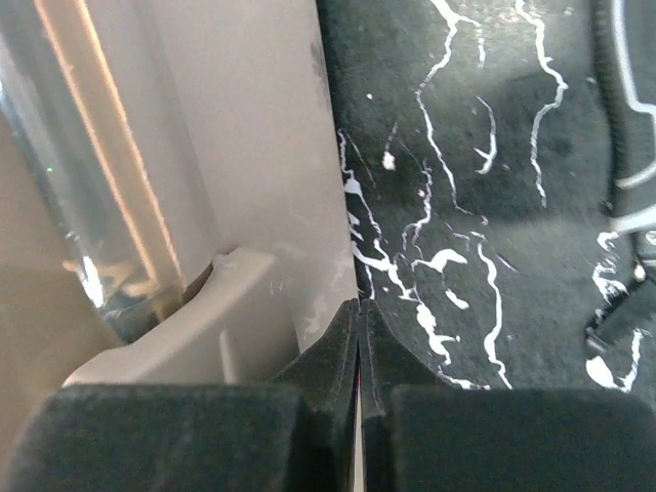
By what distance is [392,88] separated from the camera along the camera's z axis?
0.163 metres

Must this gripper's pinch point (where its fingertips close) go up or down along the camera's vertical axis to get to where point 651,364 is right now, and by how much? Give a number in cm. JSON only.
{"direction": "down", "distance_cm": 2.6}

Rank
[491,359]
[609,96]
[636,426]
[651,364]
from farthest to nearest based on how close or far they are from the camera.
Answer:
[491,359] > [651,364] > [609,96] > [636,426]

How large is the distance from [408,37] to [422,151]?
0.133ft

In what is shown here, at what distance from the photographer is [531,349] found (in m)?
0.187

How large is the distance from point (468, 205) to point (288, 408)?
0.150 m

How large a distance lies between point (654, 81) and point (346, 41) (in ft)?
0.330

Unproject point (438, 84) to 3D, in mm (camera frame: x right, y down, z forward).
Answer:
(39, -57, 155)

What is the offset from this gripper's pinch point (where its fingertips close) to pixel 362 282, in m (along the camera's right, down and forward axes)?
(0.006, -0.003, 0.066)

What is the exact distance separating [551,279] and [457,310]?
0.044 meters

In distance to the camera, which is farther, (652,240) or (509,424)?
(652,240)

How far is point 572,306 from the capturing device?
6.66 inches

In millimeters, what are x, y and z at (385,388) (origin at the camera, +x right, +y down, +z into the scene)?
(10, 24, 74)

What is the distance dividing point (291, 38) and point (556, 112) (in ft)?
0.310

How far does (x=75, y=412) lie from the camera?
34 mm

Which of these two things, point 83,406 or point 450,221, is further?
point 450,221

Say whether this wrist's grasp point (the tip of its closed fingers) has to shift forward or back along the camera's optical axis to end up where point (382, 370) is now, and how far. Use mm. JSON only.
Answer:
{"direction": "back", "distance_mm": 64}

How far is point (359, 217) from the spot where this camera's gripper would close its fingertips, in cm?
5.9

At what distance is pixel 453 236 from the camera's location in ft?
0.589

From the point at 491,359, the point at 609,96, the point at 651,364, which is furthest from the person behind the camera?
the point at 491,359

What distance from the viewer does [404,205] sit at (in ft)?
0.603

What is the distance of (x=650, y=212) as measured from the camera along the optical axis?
131mm

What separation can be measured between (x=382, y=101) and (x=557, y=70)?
61 millimetres

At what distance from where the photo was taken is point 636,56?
4.64 inches

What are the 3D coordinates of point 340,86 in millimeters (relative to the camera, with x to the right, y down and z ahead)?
(5, -62, 173)

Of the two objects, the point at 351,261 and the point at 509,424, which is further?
the point at 351,261

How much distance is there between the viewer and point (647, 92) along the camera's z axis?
4.70 inches
